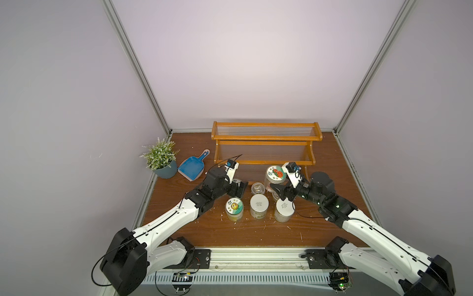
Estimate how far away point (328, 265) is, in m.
0.72
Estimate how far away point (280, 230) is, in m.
0.83
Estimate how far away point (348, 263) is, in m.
0.61
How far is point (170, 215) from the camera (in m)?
0.51
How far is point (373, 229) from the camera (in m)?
0.48
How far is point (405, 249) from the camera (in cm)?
43.5
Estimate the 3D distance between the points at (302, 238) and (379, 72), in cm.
90.4
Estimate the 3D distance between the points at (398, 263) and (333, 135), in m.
0.90
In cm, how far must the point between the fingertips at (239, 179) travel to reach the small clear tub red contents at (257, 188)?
12.6
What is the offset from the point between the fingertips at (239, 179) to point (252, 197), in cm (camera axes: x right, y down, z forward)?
6.4, 8.1, 0.1
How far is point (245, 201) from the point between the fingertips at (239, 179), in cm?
10.4
